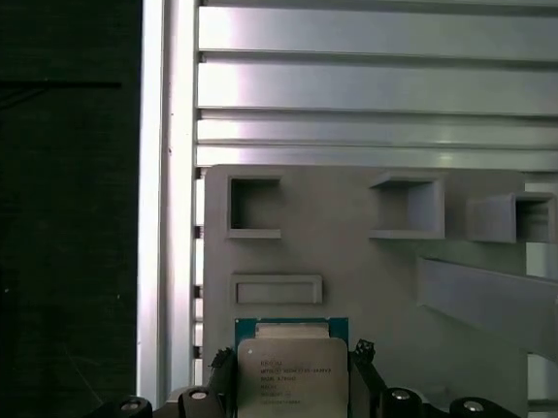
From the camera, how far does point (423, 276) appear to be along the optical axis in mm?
254

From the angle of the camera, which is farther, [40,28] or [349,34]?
[40,28]

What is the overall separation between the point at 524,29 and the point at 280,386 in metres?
0.293

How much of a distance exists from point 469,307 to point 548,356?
6.1 centimetres

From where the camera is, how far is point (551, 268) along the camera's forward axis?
273 millimetres

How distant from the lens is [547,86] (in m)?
0.278

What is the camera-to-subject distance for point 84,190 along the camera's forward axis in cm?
106.6

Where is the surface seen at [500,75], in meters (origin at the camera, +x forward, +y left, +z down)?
(0.275, -0.157, -0.095)

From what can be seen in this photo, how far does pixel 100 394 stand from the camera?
1.038 meters

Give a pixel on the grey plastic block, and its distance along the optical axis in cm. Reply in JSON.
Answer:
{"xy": [386, 285], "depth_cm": 25.7}

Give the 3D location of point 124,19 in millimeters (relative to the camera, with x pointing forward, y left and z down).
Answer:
(1096, 447, -549)

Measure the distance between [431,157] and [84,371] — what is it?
111.6 cm

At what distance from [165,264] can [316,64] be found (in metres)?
0.173

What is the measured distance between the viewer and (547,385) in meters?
0.269

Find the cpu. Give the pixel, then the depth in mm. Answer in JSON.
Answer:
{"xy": [294, 387], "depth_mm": 147}

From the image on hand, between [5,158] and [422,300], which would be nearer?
[422,300]

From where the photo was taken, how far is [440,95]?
272mm

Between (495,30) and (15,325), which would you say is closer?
(495,30)

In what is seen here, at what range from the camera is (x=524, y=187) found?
268 mm
